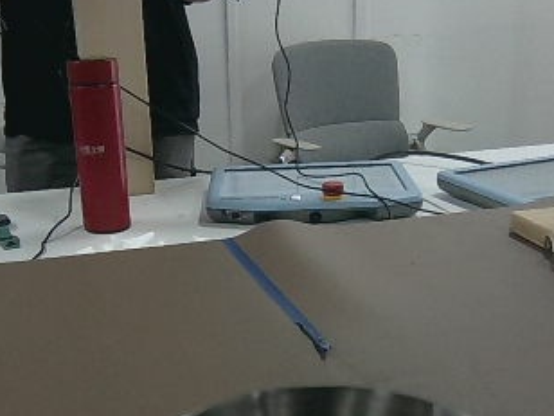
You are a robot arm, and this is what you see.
(1) How far off is the point at <529, 411> from whoever took this picture in centimetres?
Solution: 43.1
(2) Based on this photo, what's the distance between the point at <249, 326> and the point at <355, 235> in centimetres?
Solution: 21.3
(3) Report the depth value at the point at <249, 326>. [centimetres]
Solution: 54.4
(4) Depth comparison between the point at <337, 253> and the point at <276, 398>: which is farther?
Solution: point at <337, 253>
(5) the point at <355, 235> or the point at <258, 218> nearer to camera
Solution: point at <355, 235>
(6) From where this photo was taken, how far away is the point at <292, 242> in centimetres?
Solution: 71.1
